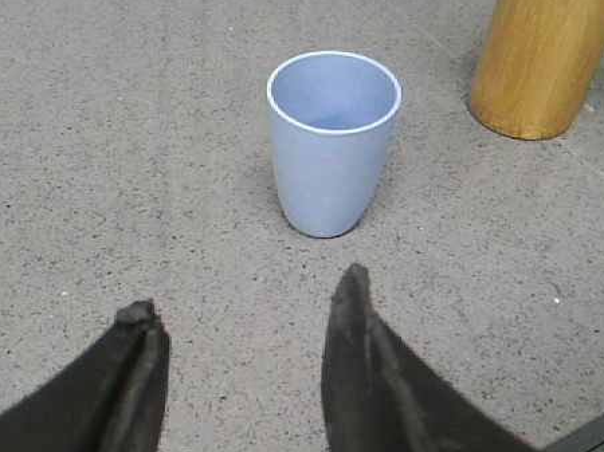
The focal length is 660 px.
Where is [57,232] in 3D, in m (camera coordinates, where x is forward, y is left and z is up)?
(0.438, 0.166, -0.005)

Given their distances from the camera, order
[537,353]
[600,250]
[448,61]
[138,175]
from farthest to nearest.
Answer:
[448,61] > [138,175] > [600,250] > [537,353]

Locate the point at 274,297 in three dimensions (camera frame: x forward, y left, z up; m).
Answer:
(0.411, 0.017, -0.044)

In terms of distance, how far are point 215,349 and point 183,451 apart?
0.201ft

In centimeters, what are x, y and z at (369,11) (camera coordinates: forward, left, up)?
(63.9, -6.6, 20.9)

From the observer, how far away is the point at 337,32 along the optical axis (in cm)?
61.3

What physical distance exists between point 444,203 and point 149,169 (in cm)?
21.5

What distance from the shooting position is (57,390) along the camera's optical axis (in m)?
0.08

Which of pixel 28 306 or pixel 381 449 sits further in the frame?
pixel 28 306

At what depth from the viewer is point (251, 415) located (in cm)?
36.0

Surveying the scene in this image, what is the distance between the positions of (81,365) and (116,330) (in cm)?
1.4

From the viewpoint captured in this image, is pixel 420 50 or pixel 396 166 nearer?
pixel 396 166

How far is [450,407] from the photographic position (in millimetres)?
87

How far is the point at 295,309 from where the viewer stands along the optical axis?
406 mm

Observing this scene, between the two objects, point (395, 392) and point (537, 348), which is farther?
point (537, 348)

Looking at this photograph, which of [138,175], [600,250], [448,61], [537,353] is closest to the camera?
[537,353]

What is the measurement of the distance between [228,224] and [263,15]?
271mm

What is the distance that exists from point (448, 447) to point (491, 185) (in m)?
0.43

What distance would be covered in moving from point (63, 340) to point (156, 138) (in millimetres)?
183

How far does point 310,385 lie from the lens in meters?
0.37

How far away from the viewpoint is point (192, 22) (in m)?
0.62

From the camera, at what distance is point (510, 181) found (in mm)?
488

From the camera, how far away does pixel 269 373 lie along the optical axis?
0.38 meters
